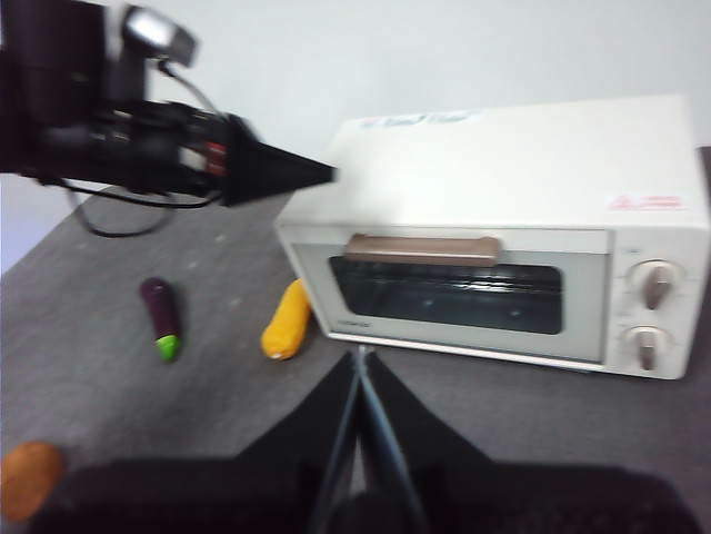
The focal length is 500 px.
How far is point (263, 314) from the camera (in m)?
0.68
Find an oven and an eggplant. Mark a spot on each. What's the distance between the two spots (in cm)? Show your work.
Oven: pixel (500, 239), depth ≈ 40.7 cm
Eggplant: pixel (162, 314), depth ≈ 69.3 cm
Difference across the image ≈ 39.9 cm
Depth difference = 69.3 - 40.7 = 28.6 cm
Straight-line distance = √(difference across the image² + depth difference²) = √(39.9² + 28.6²) = 49.1 cm
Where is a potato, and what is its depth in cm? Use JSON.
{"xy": [30, 480], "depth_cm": 50.6}
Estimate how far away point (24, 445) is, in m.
0.54
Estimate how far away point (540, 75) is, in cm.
71.1
